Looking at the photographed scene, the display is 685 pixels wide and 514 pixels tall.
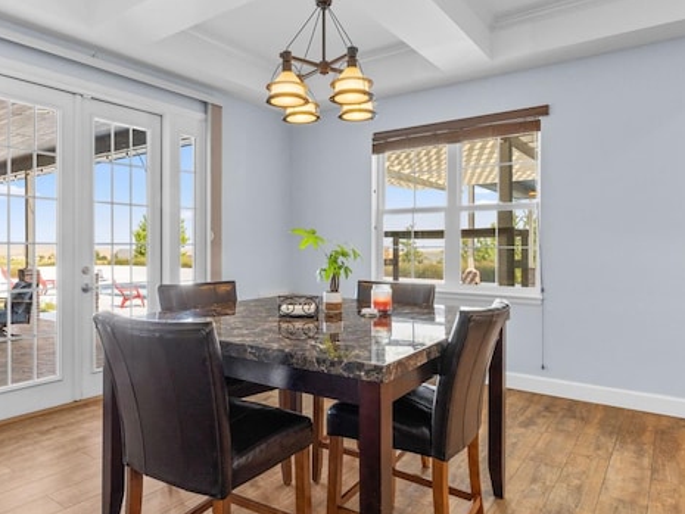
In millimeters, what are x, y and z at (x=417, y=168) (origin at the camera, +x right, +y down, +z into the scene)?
(684, -817, 4505)

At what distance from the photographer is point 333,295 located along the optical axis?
214 centimetres

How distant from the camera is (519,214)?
4.02 m

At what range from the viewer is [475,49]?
11.4 ft

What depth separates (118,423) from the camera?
1.80 meters

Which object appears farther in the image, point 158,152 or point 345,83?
point 158,152

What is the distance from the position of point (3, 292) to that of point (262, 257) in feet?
7.53

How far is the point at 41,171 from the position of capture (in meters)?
3.15

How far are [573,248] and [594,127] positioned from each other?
2.93 ft

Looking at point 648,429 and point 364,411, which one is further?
point 648,429

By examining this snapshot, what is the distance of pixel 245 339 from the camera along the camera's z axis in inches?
61.3

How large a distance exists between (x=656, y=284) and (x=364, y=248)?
2.33 metres

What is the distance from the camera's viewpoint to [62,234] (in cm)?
324

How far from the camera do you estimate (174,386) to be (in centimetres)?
129

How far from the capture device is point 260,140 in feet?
15.6

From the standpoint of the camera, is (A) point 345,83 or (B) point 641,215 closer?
(A) point 345,83

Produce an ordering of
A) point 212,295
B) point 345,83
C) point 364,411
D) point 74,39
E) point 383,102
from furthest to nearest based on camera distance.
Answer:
1. point 383,102
2. point 74,39
3. point 212,295
4. point 345,83
5. point 364,411

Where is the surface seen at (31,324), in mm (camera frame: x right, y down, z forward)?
(-2073, 451, 3120)

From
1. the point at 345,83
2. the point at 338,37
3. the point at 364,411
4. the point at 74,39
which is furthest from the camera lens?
the point at 338,37

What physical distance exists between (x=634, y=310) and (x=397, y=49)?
2.69 metres

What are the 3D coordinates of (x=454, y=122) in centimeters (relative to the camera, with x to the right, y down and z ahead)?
(95, -115, 418)

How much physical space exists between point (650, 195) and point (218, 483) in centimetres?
343

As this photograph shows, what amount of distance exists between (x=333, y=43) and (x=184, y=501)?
10.9ft
